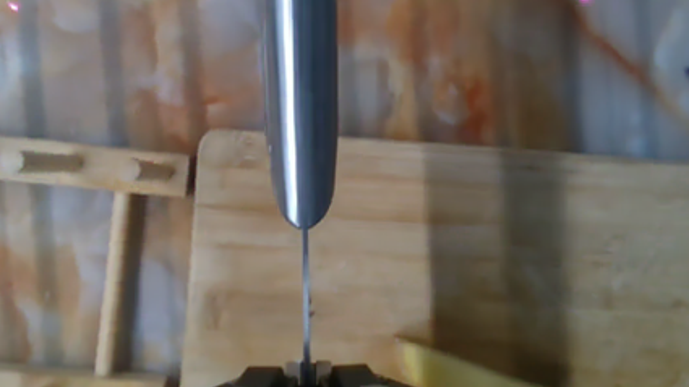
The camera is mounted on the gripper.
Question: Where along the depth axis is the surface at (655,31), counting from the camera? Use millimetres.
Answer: 398 mm.

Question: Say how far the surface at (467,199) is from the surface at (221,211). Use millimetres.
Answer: 124 mm.

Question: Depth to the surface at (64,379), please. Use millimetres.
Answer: 362 mm.

